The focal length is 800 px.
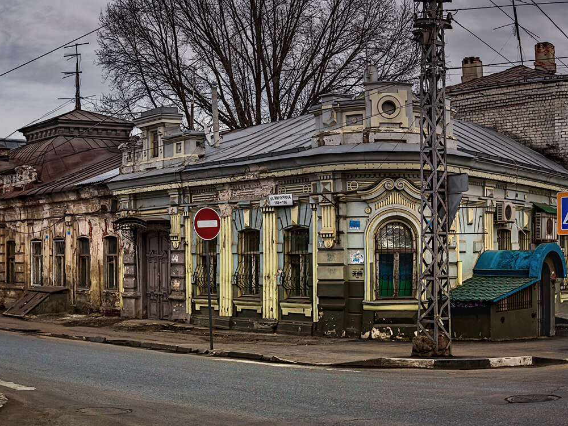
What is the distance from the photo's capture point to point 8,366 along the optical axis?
499 inches

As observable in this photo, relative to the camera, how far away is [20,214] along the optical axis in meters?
28.6

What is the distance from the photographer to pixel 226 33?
32163 millimetres

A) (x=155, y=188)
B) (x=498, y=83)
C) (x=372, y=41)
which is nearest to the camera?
(x=155, y=188)

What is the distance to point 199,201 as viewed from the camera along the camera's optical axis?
1992 centimetres

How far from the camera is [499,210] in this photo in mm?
18800

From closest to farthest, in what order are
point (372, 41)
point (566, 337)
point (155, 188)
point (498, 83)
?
1. point (566, 337)
2. point (155, 188)
3. point (498, 83)
4. point (372, 41)

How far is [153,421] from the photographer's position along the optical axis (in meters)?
8.09

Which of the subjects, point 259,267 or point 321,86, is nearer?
point 259,267

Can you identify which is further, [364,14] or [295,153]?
[364,14]

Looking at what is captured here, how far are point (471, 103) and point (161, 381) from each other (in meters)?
18.3

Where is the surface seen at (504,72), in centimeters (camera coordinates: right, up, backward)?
(764, 487, -2744)

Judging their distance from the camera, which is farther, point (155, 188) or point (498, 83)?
point (498, 83)

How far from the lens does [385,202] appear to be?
54.2 ft

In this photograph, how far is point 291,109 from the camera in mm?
32374

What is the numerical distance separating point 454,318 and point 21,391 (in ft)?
29.8

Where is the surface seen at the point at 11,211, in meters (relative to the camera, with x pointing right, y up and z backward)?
(-9.98, 0.05, -29.25)

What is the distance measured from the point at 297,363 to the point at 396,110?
245 inches

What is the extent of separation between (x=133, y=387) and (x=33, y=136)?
86.8ft

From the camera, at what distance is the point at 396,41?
3105cm

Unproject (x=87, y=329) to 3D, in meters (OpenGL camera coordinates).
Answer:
(-5.00, -2.97, -20.30)

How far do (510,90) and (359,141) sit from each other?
1018 centimetres

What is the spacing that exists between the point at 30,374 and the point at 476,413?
22.2 feet
